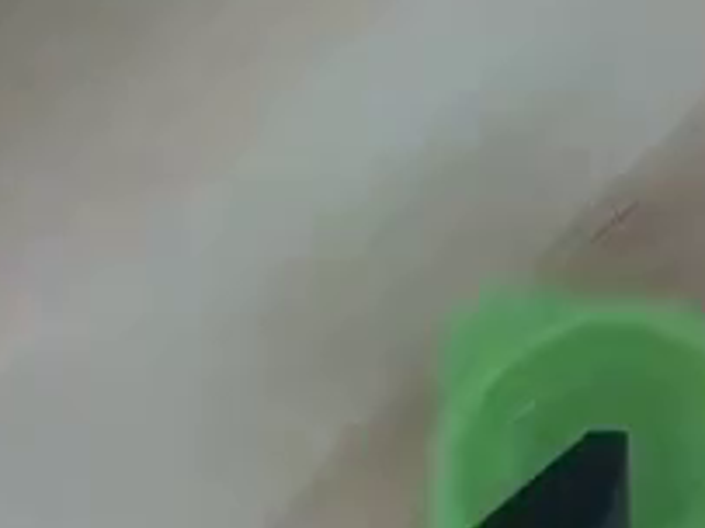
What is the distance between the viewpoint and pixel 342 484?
218mm

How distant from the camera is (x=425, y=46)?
0.209m

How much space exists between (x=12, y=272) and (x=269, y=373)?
48 mm

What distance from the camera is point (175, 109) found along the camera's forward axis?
8.54 inches

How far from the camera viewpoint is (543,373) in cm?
20.1

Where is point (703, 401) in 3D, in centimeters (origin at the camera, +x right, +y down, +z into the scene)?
(6.3, 2.5, 19.7)

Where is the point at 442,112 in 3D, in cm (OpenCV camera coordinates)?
(1.7, -2.8, 21.1)

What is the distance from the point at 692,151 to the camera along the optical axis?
0.676 ft

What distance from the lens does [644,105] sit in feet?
0.673

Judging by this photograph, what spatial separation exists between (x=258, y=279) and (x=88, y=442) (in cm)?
4.3

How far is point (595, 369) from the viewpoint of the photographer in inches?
7.87

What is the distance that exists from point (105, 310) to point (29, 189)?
0.082 feet

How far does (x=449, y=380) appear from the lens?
8.24 inches

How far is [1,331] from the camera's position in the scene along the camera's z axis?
22.7 centimetres

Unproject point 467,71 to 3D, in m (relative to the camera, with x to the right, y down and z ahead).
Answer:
(0.021, -0.035, 0.209)
